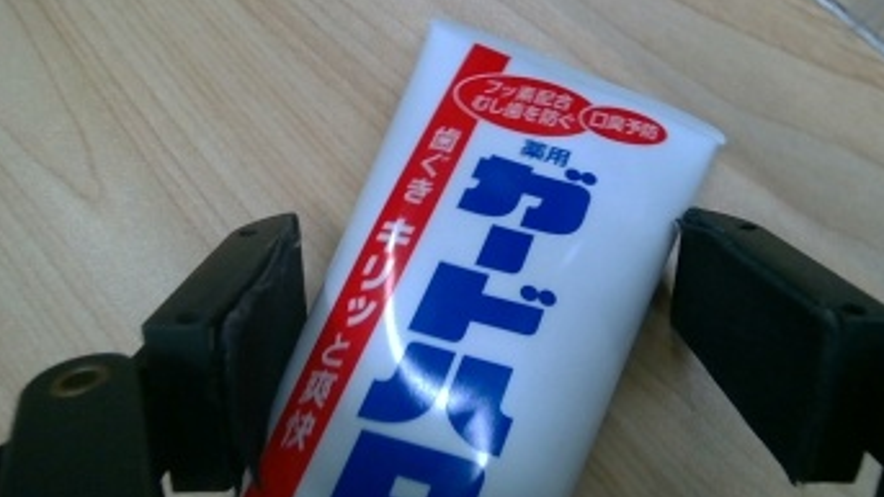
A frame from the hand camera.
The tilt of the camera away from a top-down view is 10°.
